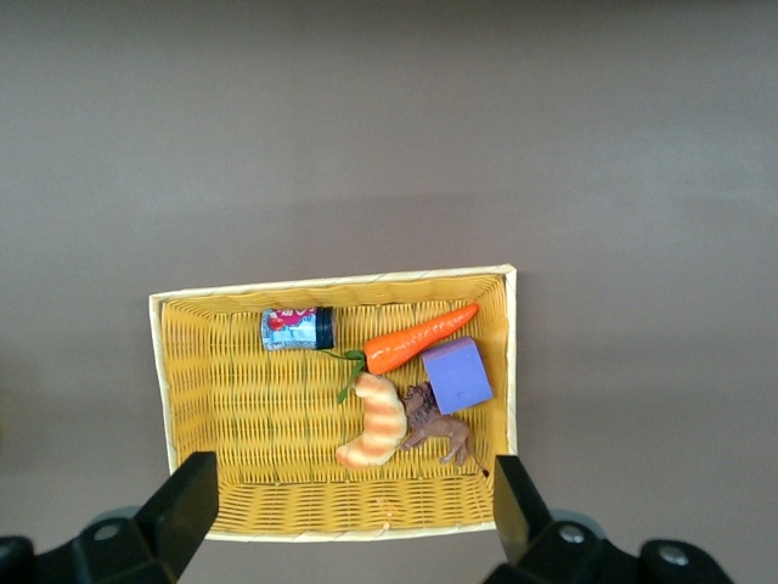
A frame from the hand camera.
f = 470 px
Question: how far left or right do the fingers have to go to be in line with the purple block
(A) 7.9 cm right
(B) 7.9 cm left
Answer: A

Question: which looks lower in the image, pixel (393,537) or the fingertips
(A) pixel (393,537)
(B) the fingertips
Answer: A

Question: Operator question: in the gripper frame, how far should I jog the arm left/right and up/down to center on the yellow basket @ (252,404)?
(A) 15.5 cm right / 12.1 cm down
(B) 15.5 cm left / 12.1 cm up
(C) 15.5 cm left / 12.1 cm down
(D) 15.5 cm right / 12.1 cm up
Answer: C

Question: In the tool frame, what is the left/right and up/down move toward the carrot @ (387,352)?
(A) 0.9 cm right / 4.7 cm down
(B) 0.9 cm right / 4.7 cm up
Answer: A

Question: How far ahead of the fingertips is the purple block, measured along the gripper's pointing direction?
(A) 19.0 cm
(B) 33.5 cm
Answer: B

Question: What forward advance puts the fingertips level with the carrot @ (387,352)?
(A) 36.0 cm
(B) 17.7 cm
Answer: A

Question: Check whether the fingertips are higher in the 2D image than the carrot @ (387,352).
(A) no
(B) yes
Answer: A

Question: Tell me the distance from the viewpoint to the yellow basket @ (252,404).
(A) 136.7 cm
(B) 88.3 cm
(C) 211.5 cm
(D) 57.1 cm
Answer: D

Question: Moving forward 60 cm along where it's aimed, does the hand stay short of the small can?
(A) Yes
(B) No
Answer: B

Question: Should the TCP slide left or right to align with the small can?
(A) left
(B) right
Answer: A

